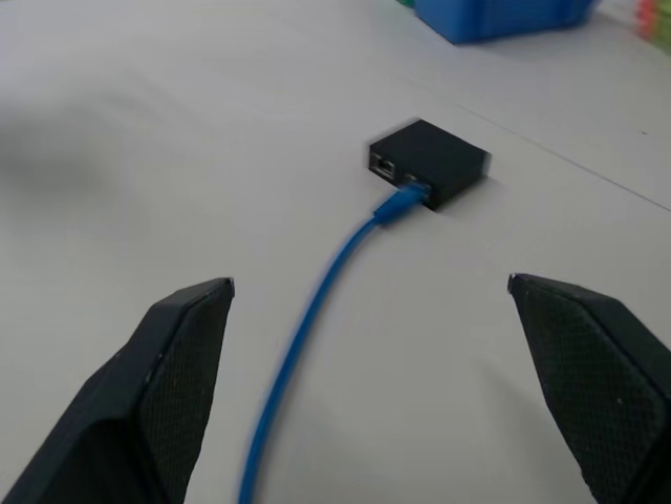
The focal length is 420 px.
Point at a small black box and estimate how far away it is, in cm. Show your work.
Position in the image: (420, 152)
Edge pixels: (387, 135), (468, 186)
Size in the image = sqrt((468 - 387)^2 + (186 - 135)^2) = 96 px
True size: about 5.7 cm
Distance = focal length * true size / size in the image = 420 * 5.7 / 96 = 24.9 cm
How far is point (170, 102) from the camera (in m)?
0.319
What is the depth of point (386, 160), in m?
0.234
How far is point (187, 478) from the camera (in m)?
0.072
